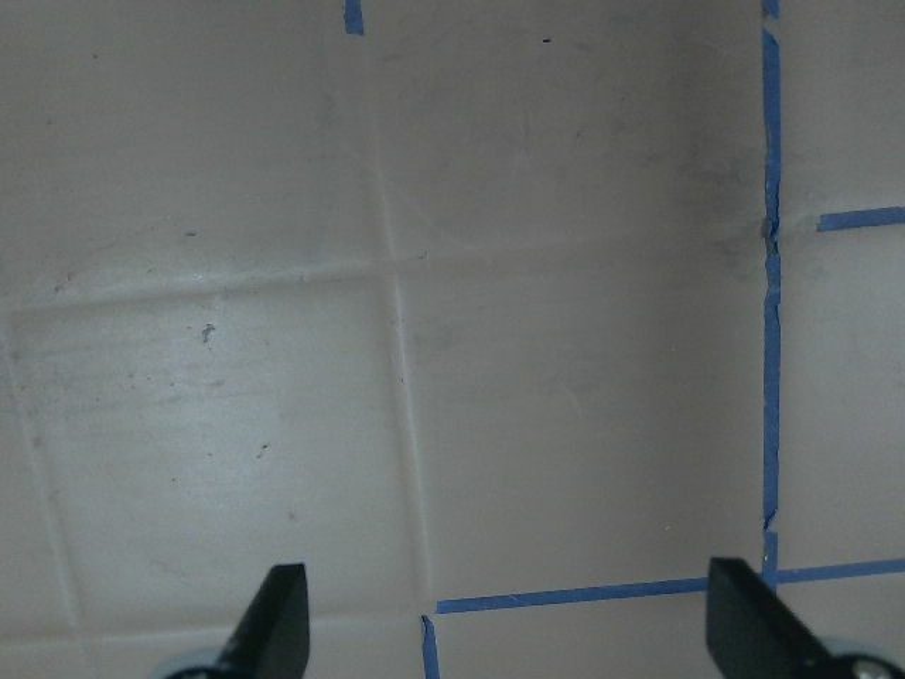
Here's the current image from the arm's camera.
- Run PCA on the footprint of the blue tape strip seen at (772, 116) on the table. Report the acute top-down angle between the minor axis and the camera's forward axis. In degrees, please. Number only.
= 84
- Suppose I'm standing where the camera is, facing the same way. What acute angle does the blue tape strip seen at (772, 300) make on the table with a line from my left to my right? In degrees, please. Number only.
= 85
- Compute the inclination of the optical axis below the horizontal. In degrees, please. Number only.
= 78
